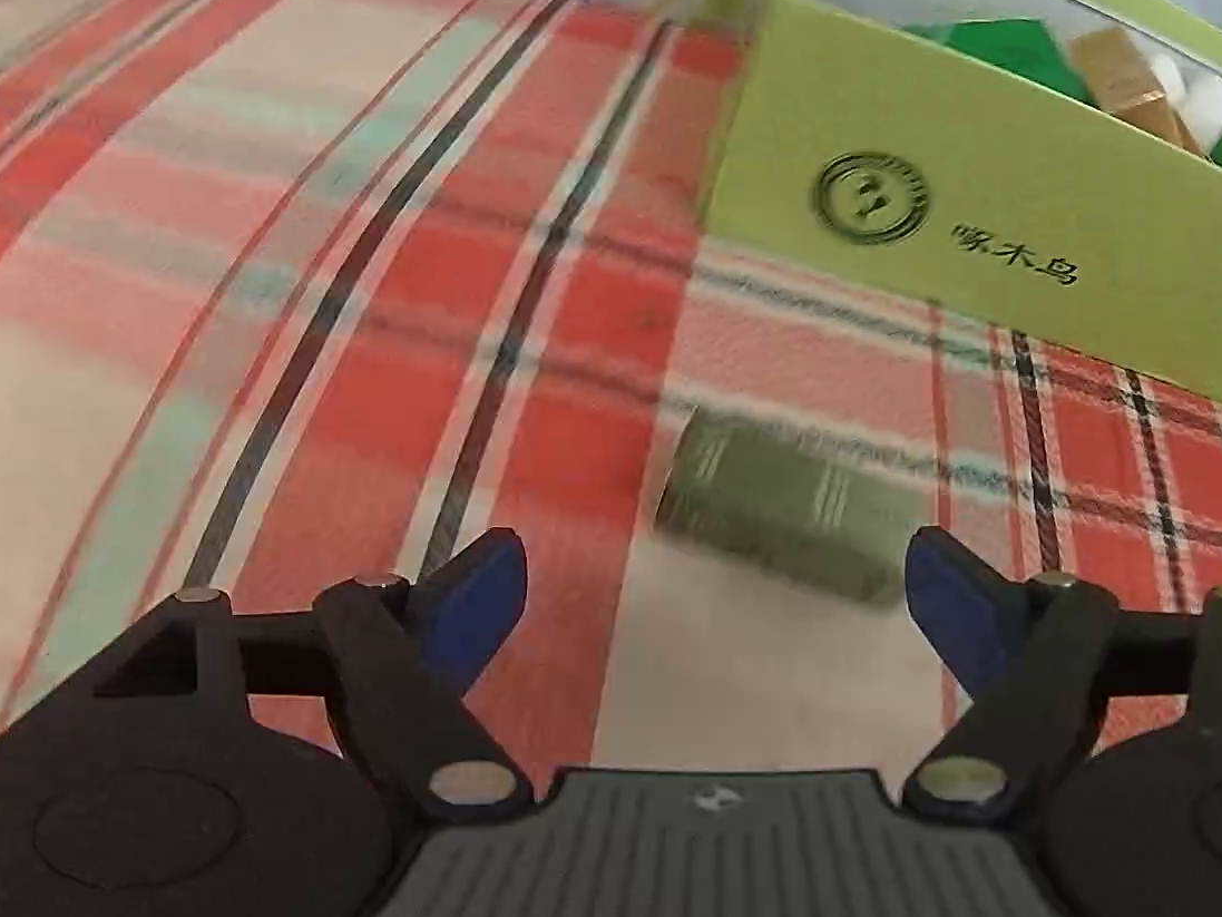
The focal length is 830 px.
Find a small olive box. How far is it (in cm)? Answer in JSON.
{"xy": [783, 523], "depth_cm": 17.9}
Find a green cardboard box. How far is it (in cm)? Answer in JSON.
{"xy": [1062, 233], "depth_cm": 23.4}
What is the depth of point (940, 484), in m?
0.22
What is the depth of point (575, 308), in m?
0.23
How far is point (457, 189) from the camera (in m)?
0.24
